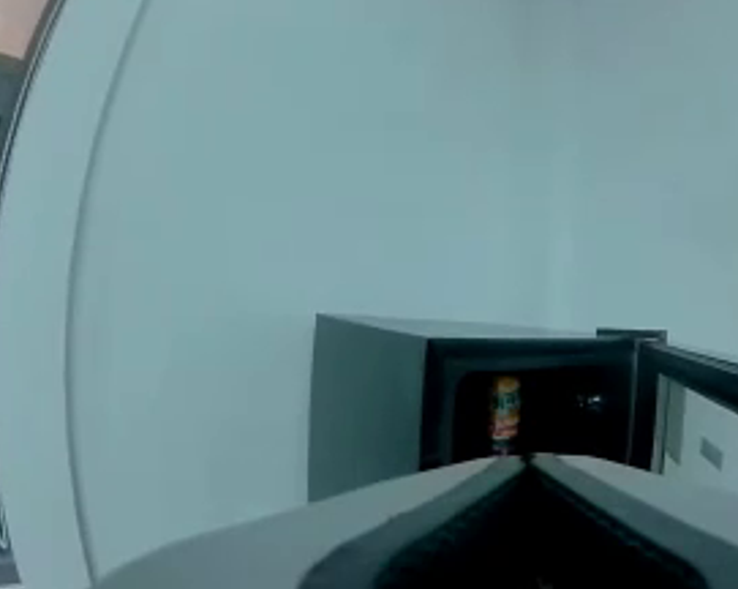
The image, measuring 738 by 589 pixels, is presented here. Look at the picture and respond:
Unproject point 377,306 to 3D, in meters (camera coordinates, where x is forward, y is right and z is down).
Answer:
(0.780, 0.014, 0.023)

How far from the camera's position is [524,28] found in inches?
39.80

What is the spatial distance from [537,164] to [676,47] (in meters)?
0.500

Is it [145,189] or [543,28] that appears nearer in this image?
[145,189]

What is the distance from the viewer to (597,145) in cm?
88.6

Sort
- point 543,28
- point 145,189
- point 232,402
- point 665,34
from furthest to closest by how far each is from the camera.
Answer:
point 543,28 > point 665,34 > point 232,402 > point 145,189

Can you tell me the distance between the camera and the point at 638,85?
804mm

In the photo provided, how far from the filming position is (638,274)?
2.651ft

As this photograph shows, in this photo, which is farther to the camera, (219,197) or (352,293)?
(352,293)

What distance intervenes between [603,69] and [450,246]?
2.169ft

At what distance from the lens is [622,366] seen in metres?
0.504

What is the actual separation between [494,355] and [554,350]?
9.8 cm

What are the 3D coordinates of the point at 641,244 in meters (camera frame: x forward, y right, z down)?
(0.803, 0.623, -0.109)

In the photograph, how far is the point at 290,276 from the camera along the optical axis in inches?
26.73

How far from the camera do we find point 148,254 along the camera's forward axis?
559 millimetres

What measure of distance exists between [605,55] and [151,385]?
123.0 centimetres

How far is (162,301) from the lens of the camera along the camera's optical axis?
57.4 cm

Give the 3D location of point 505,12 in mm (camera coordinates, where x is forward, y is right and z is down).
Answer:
(960, 337, -804)

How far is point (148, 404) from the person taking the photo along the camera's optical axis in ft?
1.858

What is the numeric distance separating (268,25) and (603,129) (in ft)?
2.662

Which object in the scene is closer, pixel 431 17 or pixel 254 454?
pixel 254 454

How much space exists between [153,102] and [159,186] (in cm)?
11.5

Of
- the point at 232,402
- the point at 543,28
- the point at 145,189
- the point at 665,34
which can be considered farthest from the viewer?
the point at 543,28
